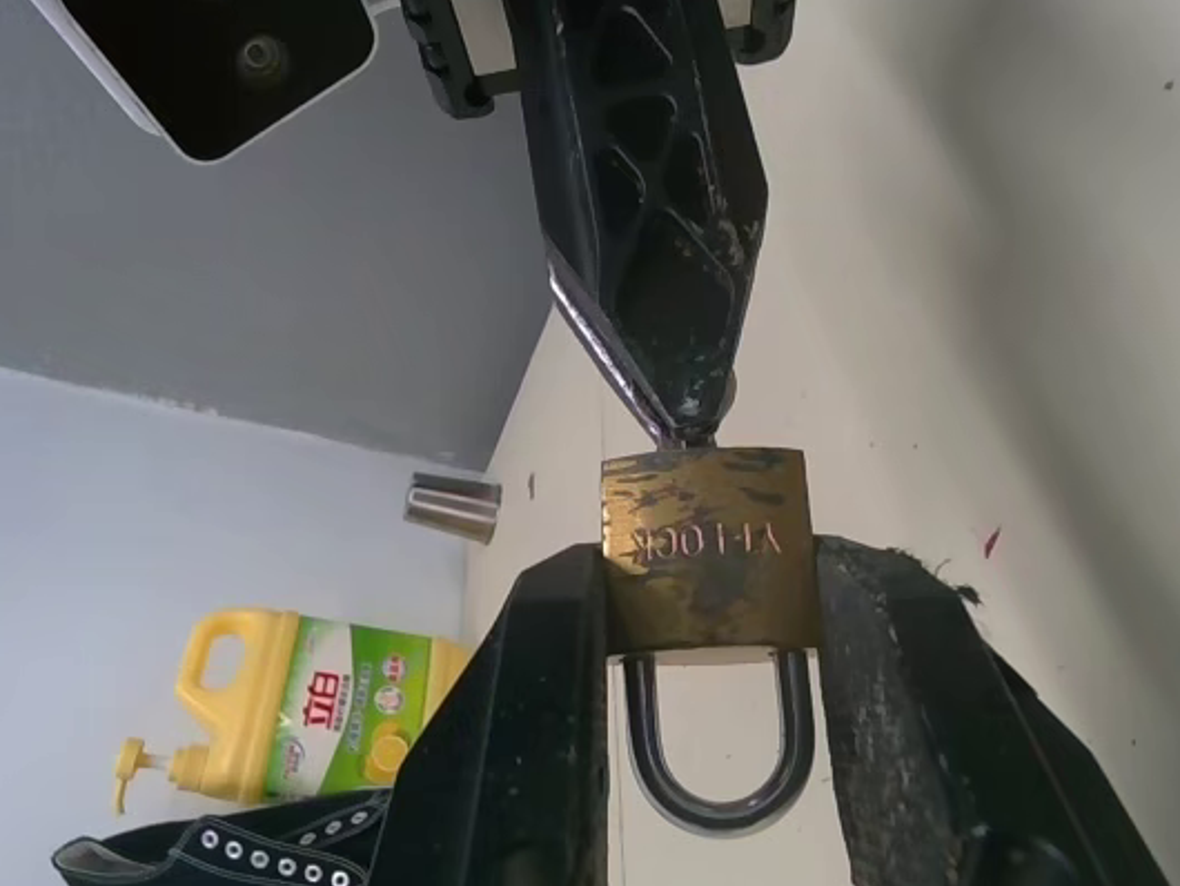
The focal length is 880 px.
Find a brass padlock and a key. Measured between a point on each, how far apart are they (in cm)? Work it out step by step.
Brass padlock: pixel (706, 539), depth ~ 9.6 cm
Key: pixel (608, 350), depth ~ 10.6 cm
Offset in the image plane ~ 2.5 cm
Depth offset = 10.6 - 9.6 = 1.0 cm
Distance = sqrt(offset in the image plane**2 + depth offset**2) = sqrt(2.5**2 + 1.0**2) = 2.7 cm
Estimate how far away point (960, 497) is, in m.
0.193
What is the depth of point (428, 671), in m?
0.658
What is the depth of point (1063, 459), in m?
0.165
